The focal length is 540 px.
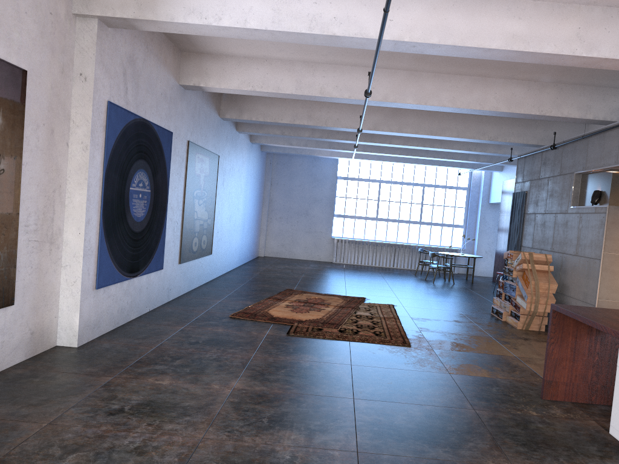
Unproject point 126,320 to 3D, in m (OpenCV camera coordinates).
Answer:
(-2.71, 1.01, 7.06)

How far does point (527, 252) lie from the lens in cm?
913

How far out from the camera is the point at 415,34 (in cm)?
542

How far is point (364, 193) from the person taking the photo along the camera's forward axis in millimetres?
18667

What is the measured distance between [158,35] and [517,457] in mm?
6690

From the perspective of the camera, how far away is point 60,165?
5503 millimetres

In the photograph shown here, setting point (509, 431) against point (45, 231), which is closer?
point (509, 431)

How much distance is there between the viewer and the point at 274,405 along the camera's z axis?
4538 millimetres

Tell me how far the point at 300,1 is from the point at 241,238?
32.9 feet

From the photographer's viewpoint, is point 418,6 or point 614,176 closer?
point 418,6

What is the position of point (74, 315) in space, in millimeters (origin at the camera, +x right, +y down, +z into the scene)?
(-2759, 770, 5721)

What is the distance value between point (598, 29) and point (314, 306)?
597 cm

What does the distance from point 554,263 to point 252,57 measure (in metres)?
6.30

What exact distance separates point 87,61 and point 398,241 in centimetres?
1416

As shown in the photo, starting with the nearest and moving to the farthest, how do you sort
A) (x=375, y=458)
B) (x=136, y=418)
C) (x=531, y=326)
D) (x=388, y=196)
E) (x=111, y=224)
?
1. (x=375, y=458)
2. (x=136, y=418)
3. (x=111, y=224)
4. (x=531, y=326)
5. (x=388, y=196)

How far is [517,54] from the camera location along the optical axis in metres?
5.52

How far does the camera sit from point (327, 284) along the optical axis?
12595 millimetres

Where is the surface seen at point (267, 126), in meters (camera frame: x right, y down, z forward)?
(-1.57, -2.84, 12.98)

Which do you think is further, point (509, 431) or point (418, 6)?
point (418, 6)

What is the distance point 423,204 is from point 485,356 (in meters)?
12.1

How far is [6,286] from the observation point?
4769mm

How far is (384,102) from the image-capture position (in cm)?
835

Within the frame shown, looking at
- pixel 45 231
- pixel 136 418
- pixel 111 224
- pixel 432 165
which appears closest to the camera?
pixel 136 418
